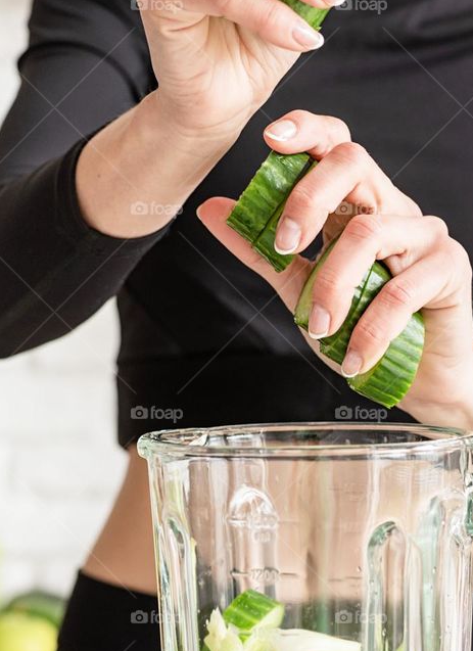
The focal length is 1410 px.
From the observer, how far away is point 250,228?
52 centimetres

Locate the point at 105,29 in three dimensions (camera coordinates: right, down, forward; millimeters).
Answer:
(-74, -169, 817)

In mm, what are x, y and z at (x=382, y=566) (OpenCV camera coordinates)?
(49, 81, 472)

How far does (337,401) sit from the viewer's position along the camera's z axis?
30.7 inches

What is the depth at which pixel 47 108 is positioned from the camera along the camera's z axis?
2.55 feet

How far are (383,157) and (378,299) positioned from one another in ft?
1.04

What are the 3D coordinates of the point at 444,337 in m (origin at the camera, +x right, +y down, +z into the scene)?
(0.08, 0.00, 0.57)

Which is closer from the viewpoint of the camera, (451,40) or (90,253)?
(90,253)

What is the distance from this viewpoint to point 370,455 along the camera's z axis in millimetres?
454

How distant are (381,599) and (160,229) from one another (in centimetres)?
22

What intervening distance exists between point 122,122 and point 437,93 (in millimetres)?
273

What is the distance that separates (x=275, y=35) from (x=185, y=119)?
0.09 metres

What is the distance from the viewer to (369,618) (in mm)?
472

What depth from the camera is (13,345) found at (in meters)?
0.75

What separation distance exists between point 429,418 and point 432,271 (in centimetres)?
13

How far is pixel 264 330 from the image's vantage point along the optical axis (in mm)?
786

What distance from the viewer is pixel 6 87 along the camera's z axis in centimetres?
174

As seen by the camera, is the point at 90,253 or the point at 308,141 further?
the point at 90,253

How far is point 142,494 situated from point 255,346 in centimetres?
10

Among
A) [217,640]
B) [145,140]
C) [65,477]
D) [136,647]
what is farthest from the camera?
[65,477]

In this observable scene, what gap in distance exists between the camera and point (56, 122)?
0.77m

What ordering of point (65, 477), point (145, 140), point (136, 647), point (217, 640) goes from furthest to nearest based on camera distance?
point (65, 477) > point (136, 647) > point (145, 140) > point (217, 640)

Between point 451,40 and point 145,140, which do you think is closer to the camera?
point 145,140
